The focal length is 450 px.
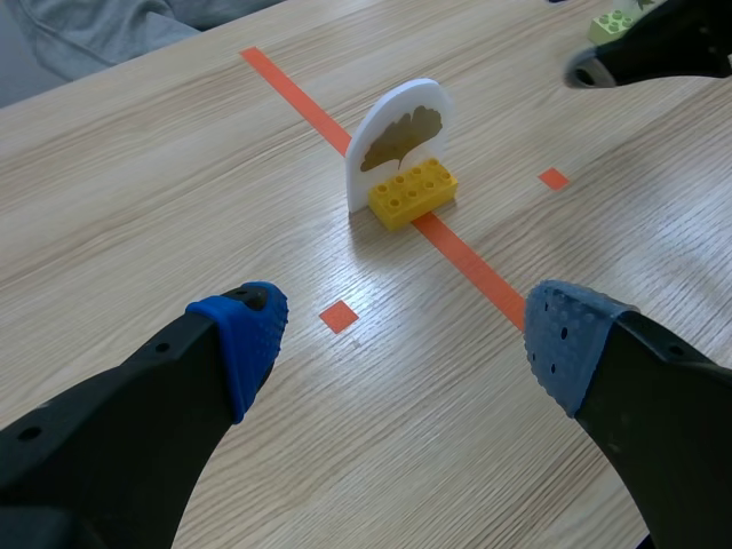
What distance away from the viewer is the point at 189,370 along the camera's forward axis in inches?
3.46

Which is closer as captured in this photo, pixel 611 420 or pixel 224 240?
pixel 611 420

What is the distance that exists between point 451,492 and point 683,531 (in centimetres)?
18.4

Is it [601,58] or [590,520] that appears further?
[601,58]

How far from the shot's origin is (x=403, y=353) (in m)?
0.29

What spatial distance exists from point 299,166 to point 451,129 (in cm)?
13.5

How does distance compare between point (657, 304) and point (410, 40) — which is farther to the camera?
point (410, 40)

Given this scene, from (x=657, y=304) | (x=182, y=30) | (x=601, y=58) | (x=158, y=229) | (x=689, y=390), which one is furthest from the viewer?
(x=182, y=30)

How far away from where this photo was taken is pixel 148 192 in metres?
0.36

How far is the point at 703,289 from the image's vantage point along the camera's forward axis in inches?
12.04

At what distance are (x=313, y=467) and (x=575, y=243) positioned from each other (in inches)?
9.38

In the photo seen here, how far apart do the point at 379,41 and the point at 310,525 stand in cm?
43.5

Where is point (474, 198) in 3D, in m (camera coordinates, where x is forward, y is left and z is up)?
(0.351, -0.081, 0.066)

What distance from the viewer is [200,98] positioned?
0.42 metres

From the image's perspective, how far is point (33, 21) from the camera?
1.806ft

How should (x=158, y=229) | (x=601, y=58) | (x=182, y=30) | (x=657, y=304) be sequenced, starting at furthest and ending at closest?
(x=182, y=30) → (x=158, y=229) → (x=657, y=304) → (x=601, y=58)

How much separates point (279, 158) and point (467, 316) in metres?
0.20

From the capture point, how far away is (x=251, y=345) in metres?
0.11

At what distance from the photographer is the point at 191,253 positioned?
1.095ft

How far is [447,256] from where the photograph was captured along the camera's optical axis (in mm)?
325

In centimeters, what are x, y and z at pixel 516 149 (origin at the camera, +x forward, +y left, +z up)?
(37.5, -12.3, 11.2)

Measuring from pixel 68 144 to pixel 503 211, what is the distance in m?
0.38

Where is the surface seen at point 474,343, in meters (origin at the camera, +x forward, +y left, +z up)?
(0.292, -0.068, -0.039)
